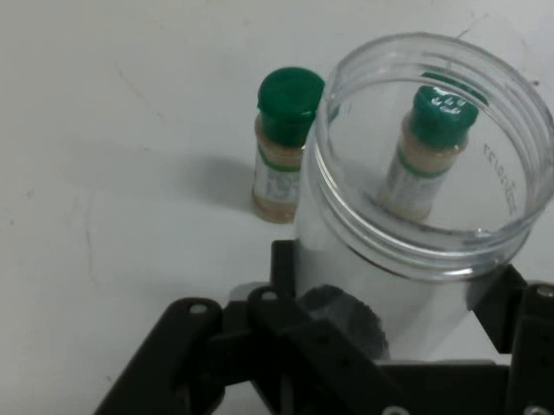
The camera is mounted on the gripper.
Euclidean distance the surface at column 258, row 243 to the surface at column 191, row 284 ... 5 cm
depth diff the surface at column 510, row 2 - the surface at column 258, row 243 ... 14 cm
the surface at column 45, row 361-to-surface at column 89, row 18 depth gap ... 13 cm
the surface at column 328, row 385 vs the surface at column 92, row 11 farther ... the surface at column 92, row 11
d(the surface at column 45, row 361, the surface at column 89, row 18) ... 26 cm
